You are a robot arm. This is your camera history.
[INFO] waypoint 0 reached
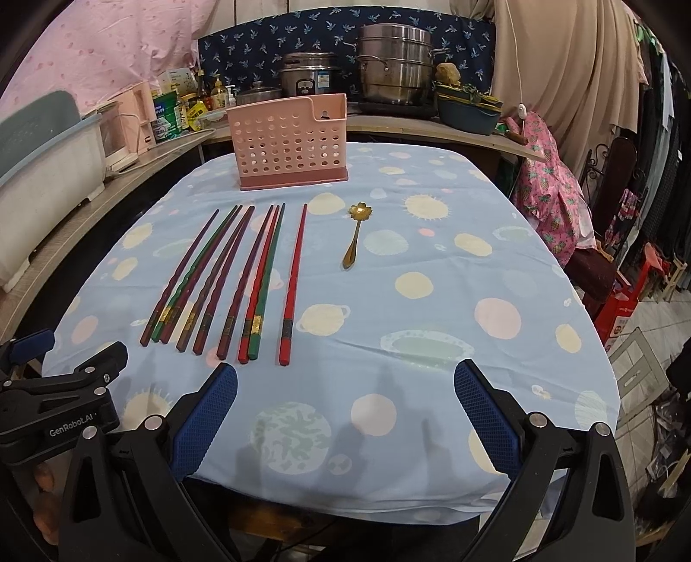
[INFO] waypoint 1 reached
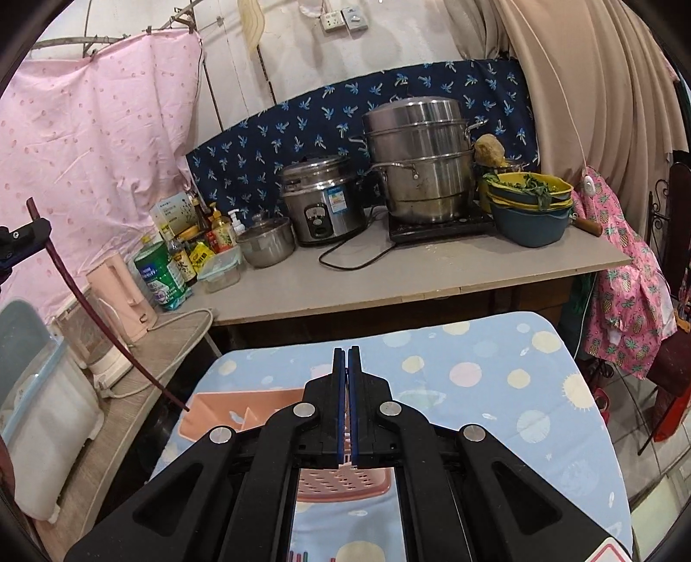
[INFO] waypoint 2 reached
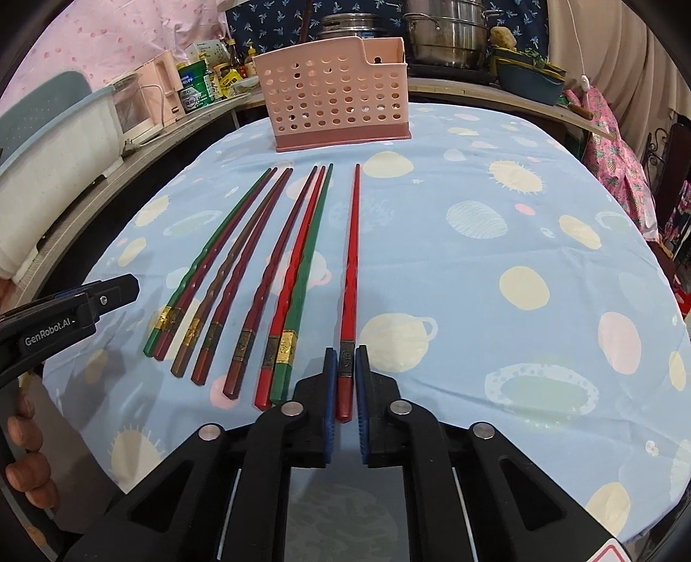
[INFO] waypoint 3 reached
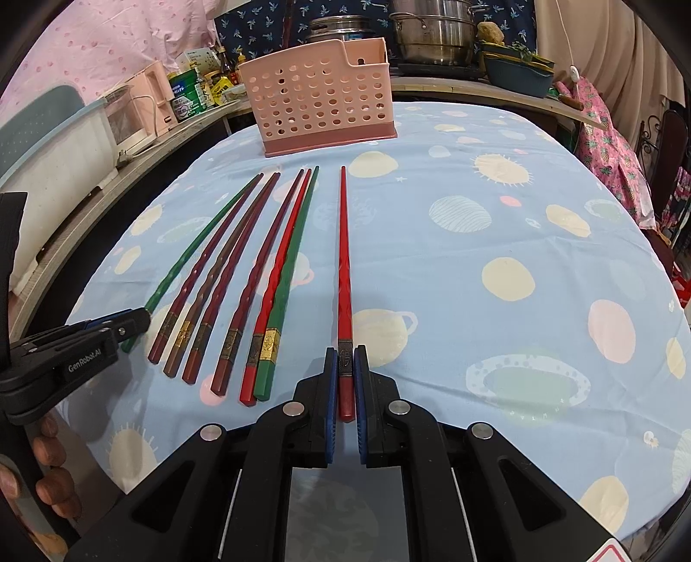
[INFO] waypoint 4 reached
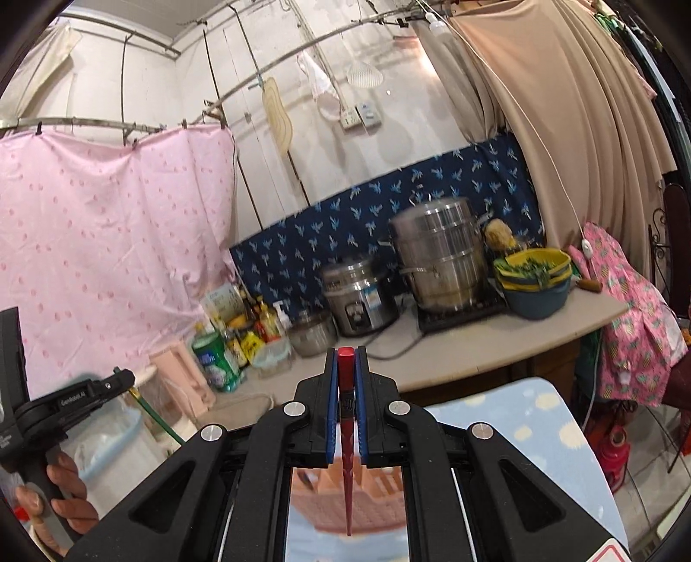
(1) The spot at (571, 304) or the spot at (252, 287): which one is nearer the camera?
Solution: the spot at (571, 304)
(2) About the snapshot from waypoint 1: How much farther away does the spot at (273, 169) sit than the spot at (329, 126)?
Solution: about 13.3 centimetres
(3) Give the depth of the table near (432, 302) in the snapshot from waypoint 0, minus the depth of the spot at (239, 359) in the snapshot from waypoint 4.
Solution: -78.4 centimetres
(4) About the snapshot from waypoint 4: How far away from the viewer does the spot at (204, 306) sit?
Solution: about 110.2 centimetres
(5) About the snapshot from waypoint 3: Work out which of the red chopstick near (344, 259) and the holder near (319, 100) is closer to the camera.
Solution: the red chopstick
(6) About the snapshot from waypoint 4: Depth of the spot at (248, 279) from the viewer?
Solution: about 131.8 centimetres
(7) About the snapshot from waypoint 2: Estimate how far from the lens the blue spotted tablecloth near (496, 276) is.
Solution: about 14.9 centimetres
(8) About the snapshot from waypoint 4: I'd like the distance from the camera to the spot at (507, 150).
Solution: about 84.1 centimetres
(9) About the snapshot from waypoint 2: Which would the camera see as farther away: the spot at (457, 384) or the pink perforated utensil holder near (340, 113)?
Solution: the pink perforated utensil holder near (340, 113)
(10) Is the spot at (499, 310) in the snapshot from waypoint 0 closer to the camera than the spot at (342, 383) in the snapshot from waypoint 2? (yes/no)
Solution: no
